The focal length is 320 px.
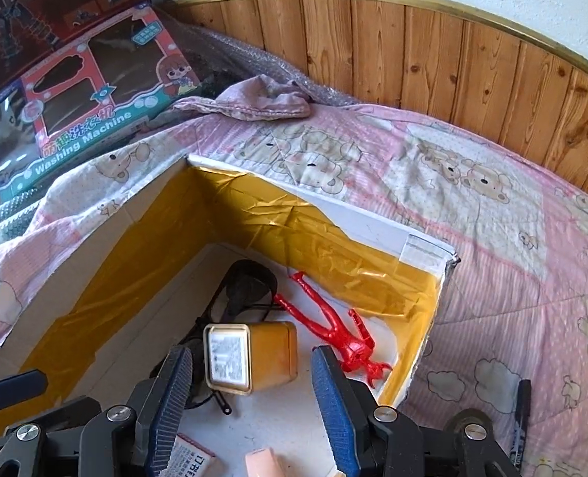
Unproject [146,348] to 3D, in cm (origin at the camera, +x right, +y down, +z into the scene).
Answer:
(-13.6, 10.2, 26.0)

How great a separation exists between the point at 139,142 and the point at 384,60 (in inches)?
16.70

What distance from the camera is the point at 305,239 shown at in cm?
25.2

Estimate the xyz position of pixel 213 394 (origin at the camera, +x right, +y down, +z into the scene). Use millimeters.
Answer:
(-62, 124, 225)

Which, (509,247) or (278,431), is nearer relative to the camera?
(278,431)

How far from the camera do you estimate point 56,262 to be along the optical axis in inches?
13.15

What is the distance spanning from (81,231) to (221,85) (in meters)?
0.400

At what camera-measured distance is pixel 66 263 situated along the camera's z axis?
0.604 ft

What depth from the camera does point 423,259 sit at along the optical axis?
7.52 inches

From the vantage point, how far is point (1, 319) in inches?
10.59

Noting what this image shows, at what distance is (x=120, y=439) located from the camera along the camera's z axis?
5.5cm

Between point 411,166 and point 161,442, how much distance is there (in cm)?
44.2

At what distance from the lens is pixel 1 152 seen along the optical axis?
0.407 m

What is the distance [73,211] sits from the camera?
40.1 centimetres

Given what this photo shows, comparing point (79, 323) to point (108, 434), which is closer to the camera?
point (108, 434)

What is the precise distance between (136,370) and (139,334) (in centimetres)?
3.7

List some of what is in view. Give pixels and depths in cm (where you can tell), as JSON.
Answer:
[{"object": "wood-panelled wall", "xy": [458, 69], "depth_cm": 40.3}, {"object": "tin", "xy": [268, 352]}, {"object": "box", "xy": [99, 249], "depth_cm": 20.8}, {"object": "black marker", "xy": [520, 418]}]

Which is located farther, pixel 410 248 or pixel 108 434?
pixel 410 248
